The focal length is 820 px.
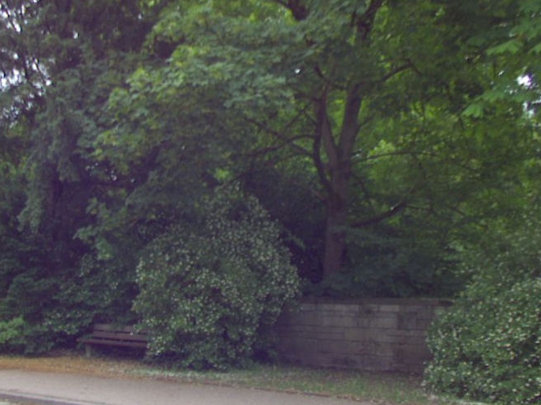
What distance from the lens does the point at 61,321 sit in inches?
637

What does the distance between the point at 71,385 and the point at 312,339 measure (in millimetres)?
5220

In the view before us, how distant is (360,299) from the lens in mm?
18105

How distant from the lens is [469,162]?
18734 mm

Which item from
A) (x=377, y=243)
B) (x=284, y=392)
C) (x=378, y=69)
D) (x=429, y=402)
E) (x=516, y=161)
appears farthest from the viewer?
(x=516, y=161)

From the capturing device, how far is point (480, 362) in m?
11.8

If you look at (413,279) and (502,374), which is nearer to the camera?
(502,374)

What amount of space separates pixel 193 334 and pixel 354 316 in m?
3.26

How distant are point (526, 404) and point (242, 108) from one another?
16.8 feet

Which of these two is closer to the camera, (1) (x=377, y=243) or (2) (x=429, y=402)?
(2) (x=429, y=402)

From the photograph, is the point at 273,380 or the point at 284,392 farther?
the point at 273,380

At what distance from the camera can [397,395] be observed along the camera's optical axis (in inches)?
464

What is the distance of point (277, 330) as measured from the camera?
16.1 m

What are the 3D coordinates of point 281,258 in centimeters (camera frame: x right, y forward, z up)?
(15, 1433, -94)

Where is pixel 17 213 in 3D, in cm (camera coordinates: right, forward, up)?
(-522, 1645, -20)

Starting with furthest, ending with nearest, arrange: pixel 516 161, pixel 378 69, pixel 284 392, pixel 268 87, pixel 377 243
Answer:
pixel 516 161 > pixel 377 243 > pixel 378 69 > pixel 284 392 > pixel 268 87

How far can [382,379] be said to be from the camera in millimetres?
13766

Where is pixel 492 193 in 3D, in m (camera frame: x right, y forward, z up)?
(4.98, 20.33, 0.17)

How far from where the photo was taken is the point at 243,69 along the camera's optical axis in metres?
10.5

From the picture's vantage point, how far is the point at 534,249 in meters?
11.5

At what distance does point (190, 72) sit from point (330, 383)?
18.3 ft

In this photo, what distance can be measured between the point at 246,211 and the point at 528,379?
7157 mm

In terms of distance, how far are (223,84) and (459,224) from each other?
970cm
